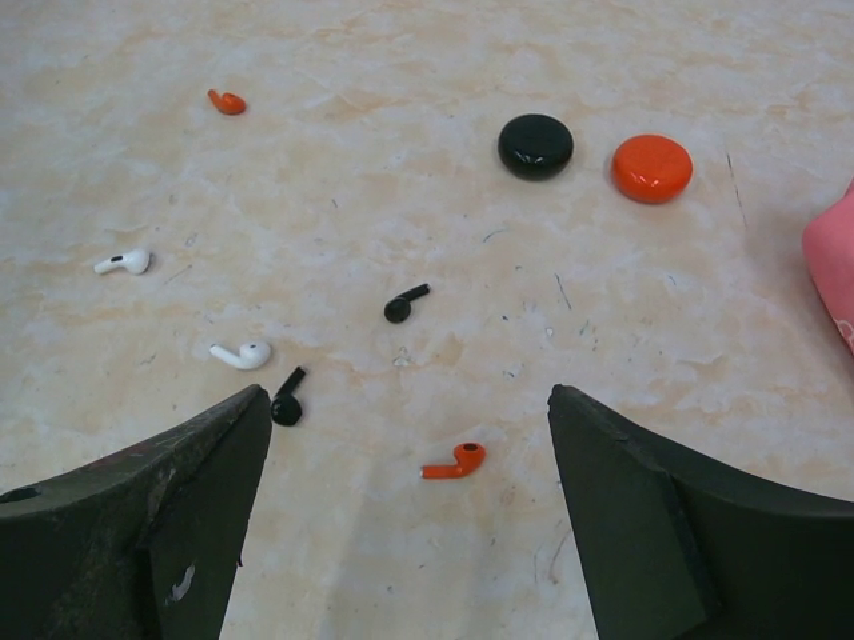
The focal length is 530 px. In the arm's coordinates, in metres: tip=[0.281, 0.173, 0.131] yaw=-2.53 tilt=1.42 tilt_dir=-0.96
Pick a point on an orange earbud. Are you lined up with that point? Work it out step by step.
Orange earbud: pixel (470, 454)
Where the gripper would land if lowered vertically: (421, 493)
Offset right in the image ~ 0.023 m
Offset up in the image ~ 0.016 m
Image right, in the arm's axes = (cos(yaw), sin(yaw)) = (cos(-2.53), sin(-2.53)) = (-0.819, -0.574)
Image up, in the arm's axes = (-sin(yaw), cos(yaw)) = (0.574, -0.819)
Move = offset right * image right + offset up * image up = 0.023 * (-0.819, -0.574) + 0.016 * (0.574, -0.819) = (-0.010, -0.026) m
Goal = tip + move = (0.281, 0.173) + (-0.010, -0.026) = (0.271, 0.147) m
Distance to move = sqrt((-0.010)**2 + (-0.026)**2) = 0.028 m
Lined up (within 0.02 m)? 0.028 >= 0.02, so no
